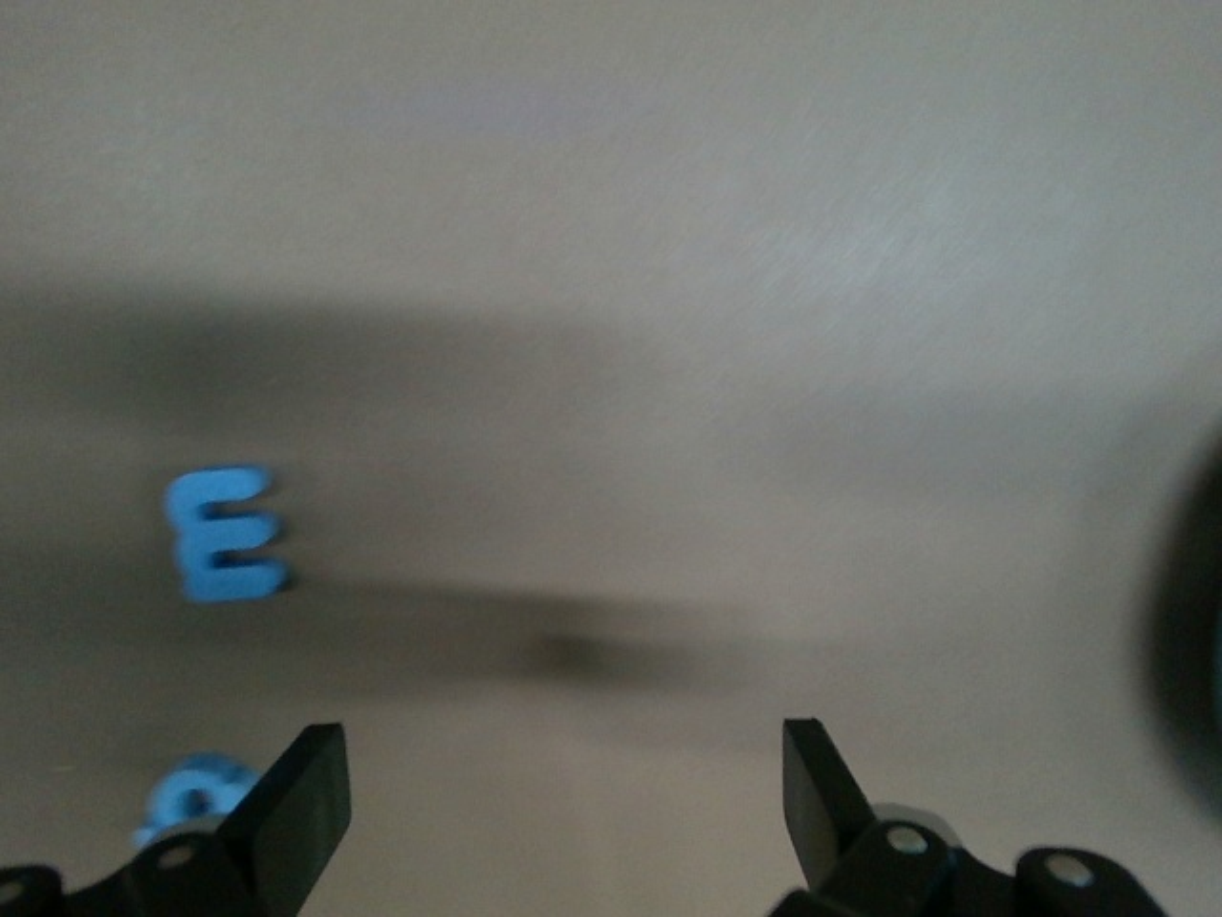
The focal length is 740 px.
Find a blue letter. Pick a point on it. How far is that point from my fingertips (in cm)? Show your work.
Where the fingertips would meet: pixel (566, 730), depth ≈ 16.4 cm
Blue letter: pixel (214, 577), depth ≈ 19.9 cm
Forward = object depth - fingertip depth = 19.9 - 16.4 = 3.5 cm
Right of the fingertips ≈ -9.7 cm
Down from the fingertips ≈ -2.8 cm
Total distance = √(forward² + right² + down²) = √(3.5² + (-9.7)² + (-2.8)²) = 10.7 cm
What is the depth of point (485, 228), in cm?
19.1
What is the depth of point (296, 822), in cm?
12.5
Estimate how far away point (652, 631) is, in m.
0.22
